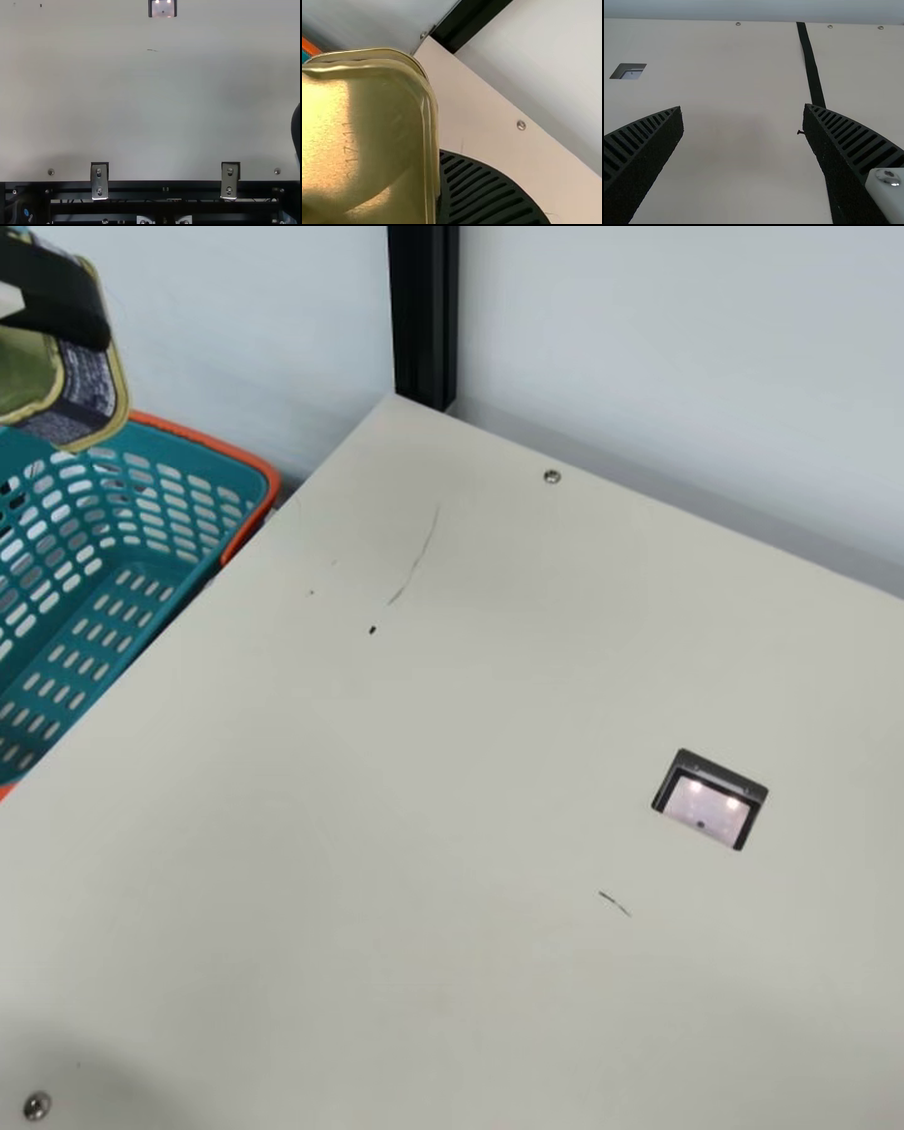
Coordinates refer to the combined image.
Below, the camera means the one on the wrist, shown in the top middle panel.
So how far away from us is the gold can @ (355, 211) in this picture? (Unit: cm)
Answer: 10.2
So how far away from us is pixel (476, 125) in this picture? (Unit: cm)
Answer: 48.5
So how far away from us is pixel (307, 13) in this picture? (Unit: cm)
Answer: 62.9
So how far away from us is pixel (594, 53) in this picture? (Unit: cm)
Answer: 48.4
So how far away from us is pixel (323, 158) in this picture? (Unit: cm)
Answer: 9.9
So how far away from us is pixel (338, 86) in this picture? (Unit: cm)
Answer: 9.7
